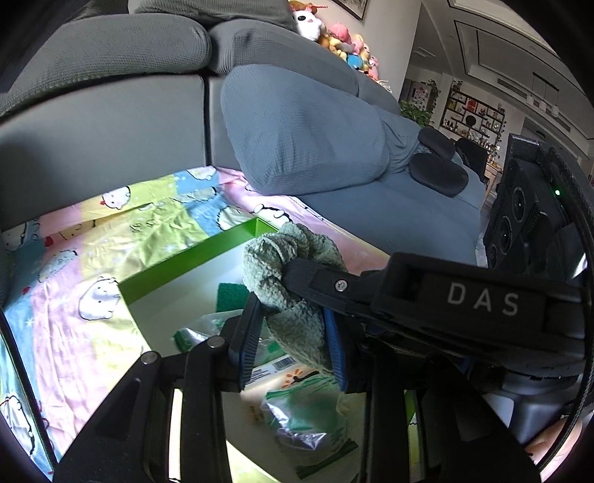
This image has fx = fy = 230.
How much farther off is point x=375, y=83 than point x=410, y=231?
A. 8.3 inches
B. 16.6 inches
-> B
How far off is point x=300, y=263 from whoever took this picture?
A. 16.1 inches
B. 8.3 inches
C. 2.2 inches
D. 4.3 inches
-> D
How far does point x=194, y=67 lie from the point of view of this shot?
A. 7.5 inches
B. 3.6 inches
C. 15.5 inches
-> C
Which is farther from the spot the photo was taken from, point x=400, y=408 or point x=194, y=181?
A. point x=194, y=181
B. point x=400, y=408
-> A
Tell me the distance from the camera to point x=427, y=418.
A. 1.9 inches
B. 3.3 inches
C. 1.1 inches
-> A
